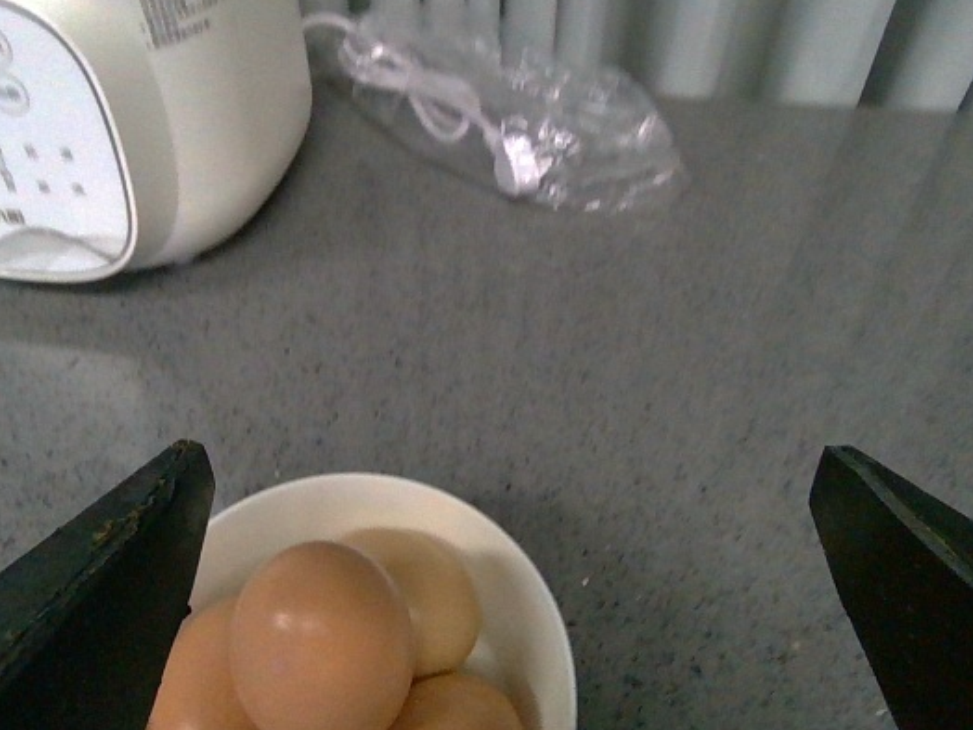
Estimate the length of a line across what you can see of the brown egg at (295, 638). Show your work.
Real size ≈ 4.0 cm
Opposite edges: (233, 638), (411, 638)
Size in the image = 411 − 233 = 178 px
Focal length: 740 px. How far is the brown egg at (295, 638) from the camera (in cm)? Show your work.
Distance = focal length × real size ÷ size in the image = 740 × 4.0 ÷ 178 = 16.6 cm
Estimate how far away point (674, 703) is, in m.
0.22
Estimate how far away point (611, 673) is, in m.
0.23
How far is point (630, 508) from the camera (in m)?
0.27
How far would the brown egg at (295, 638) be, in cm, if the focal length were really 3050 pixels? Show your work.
Distance = focal length × real size ÷ size in the image = 3050 × 4.0 ÷ 178 = 68.5 cm
